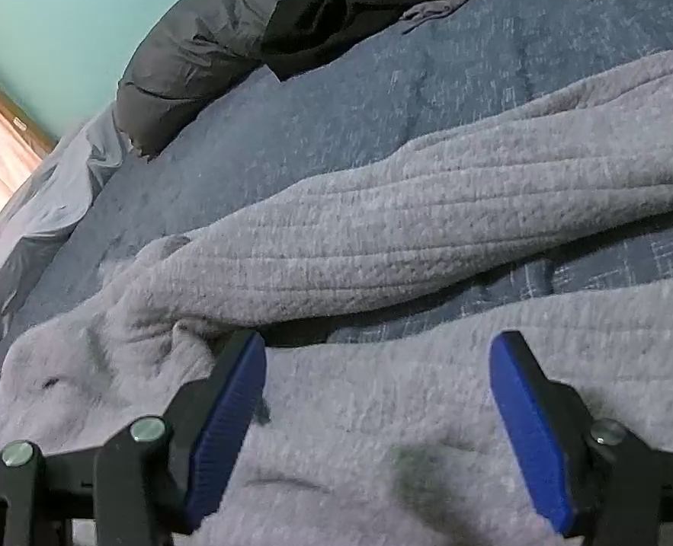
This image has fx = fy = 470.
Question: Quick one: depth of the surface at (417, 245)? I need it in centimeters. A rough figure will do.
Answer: 22cm

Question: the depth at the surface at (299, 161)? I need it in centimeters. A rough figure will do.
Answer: 46cm

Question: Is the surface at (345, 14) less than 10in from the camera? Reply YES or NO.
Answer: NO

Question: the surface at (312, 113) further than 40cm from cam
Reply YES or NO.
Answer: YES

